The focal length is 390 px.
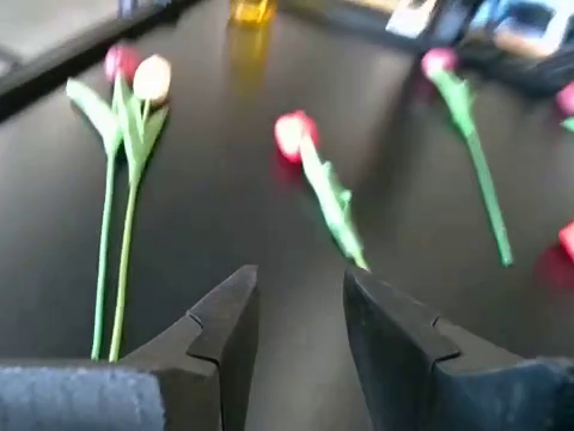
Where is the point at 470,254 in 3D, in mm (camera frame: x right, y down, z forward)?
(154, 33, 332)

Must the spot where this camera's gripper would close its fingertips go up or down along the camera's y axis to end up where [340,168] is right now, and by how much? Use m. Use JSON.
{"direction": "up", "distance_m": 0.065}

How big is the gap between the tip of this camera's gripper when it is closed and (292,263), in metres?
0.185

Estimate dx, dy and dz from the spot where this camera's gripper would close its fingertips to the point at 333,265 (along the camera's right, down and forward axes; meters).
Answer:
(0.030, 0.018, 0.190)

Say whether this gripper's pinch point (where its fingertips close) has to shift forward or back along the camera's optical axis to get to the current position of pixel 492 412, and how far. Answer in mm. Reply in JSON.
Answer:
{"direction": "back", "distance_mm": 61}

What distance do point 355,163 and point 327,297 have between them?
156mm

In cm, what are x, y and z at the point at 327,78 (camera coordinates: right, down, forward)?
(4.9, -17.0, 48.4)

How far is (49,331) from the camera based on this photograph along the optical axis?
230 mm

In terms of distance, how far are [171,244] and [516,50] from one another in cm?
58.2

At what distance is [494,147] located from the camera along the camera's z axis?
444 millimetres

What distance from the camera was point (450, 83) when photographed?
0.494 meters

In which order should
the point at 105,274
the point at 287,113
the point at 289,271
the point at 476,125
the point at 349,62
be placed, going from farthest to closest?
the point at 349,62 > the point at 476,125 > the point at 287,113 > the point at 289,271 > the point at 105,274

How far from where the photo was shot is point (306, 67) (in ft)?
1.614

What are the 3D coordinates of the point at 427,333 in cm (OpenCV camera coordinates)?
(2.5, 2.1, 6.9)

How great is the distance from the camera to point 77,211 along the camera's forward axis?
0.291 meters

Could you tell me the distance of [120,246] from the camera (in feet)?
0.910

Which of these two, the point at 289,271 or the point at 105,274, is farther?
the point at 289,271

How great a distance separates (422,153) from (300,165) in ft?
0.452

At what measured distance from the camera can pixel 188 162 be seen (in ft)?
1.136

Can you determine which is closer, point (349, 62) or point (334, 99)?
point (334, 99)

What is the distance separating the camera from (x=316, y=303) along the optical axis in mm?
276

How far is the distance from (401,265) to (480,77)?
1.254 ft

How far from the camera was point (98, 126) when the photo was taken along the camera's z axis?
0.341 metres

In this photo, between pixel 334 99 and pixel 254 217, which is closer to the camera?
pixel 254 217

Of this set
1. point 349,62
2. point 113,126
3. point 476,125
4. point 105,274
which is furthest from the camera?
point 349,62

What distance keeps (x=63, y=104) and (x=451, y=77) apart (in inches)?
17.87

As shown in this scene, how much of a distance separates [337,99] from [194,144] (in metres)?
0.185
